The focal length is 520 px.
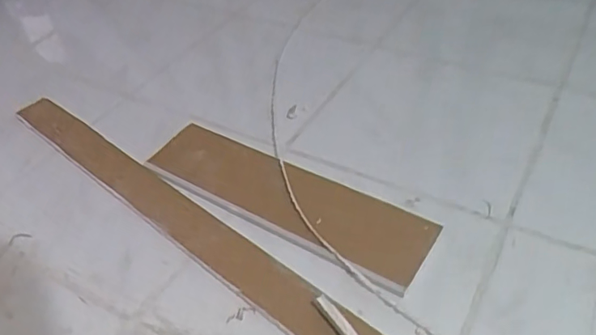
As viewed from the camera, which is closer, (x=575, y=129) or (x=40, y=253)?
(x=40, y=253)

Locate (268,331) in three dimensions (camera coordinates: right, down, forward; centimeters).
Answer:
(-3.0, 16.5, 52.3)

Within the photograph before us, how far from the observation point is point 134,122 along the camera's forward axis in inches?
33.26

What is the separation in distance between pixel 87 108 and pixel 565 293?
0.768 meters

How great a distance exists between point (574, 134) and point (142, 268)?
58.5cm

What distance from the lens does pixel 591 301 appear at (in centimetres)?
51.6

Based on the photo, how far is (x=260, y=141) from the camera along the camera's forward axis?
28.97 inches

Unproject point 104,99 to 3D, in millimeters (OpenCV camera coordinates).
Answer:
(-333, -118, 893)

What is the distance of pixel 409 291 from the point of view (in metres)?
0.536

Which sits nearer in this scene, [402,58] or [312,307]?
[312,307]

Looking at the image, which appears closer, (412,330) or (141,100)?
(412,330)

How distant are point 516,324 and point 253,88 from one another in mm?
847

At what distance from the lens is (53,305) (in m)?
0.564

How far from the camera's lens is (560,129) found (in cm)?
71.2

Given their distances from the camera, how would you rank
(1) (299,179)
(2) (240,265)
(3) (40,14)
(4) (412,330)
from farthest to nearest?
(3) (40,14) → (1) (299,179) → (2) (240,265) → (4) (412,330)

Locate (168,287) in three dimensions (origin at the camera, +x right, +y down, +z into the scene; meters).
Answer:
(-0.143, 0.132, 0.572)

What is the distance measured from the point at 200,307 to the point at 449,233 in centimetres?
28.9

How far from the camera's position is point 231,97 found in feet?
4.070

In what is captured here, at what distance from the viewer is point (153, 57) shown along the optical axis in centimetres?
138.4

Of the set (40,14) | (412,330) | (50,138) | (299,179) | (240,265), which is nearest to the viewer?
(412,330)

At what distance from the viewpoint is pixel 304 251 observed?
0.588 m

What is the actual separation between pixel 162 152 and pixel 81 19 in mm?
481

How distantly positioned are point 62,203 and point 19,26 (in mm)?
693
